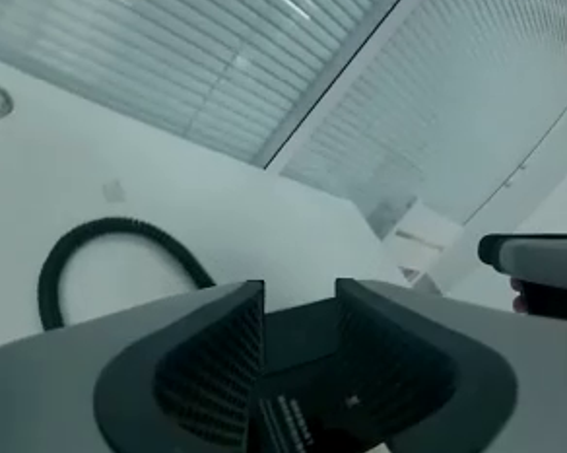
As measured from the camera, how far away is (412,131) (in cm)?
64.8

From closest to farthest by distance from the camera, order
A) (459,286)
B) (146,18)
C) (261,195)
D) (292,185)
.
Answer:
1. (146,18)
2. (261,195)
3. (292,185)
4. (459,286)

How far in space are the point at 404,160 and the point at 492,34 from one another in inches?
15.21

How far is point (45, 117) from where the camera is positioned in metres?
0.260

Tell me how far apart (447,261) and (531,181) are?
1.870ft

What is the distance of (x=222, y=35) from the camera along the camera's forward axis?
35.2 centimetres

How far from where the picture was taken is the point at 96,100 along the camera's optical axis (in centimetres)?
35.9

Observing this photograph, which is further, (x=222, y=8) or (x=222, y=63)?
(x=222, y=63)

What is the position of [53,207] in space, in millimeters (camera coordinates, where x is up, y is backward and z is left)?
(6, -221, 197)

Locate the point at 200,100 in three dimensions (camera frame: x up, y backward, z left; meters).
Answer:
(0.194, -0.423, 0.134)

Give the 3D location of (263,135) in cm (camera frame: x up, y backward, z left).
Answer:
(16.6, -52.0, 3.9)

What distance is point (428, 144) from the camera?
2.321ft

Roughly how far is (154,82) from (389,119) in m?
0.483

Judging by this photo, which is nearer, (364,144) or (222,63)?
(222,63)

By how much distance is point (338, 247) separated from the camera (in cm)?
52.1

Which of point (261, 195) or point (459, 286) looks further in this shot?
point (459, 286)

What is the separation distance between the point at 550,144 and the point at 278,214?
1396 mm

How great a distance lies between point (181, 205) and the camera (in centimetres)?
33.8

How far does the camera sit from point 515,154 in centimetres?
94.8

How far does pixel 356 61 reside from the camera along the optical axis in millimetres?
410

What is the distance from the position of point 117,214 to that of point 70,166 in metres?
0.070

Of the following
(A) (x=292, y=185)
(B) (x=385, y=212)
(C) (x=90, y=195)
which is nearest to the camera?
(C) (x=90, y=195)

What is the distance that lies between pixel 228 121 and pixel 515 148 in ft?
3.550
